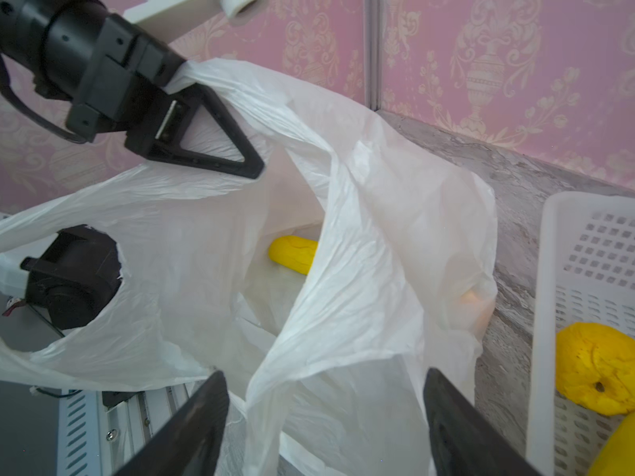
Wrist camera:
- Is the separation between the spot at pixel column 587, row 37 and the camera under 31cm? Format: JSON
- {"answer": false}
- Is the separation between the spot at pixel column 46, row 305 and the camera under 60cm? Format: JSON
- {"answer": true}
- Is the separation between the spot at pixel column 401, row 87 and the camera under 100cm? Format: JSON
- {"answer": true}
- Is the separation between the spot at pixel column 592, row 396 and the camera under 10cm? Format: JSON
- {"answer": false}
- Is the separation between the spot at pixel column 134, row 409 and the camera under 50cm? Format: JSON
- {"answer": true}
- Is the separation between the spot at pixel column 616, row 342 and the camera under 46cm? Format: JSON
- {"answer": true}
